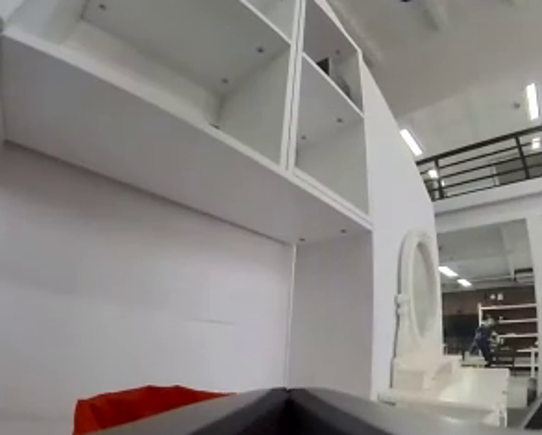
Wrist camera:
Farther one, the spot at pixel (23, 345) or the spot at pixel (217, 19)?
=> The spot at pixel (217, 19)
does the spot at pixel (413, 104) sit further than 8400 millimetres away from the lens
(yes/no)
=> No
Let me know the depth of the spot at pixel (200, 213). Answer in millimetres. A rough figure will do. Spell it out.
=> Five hundred fifty-seven millimetres
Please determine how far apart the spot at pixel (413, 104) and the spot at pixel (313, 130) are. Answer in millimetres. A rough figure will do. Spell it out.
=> Four thousand one hundred seventy-three millimetres
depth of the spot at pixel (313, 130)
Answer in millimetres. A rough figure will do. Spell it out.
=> Seven hundred forty-seven millimetres
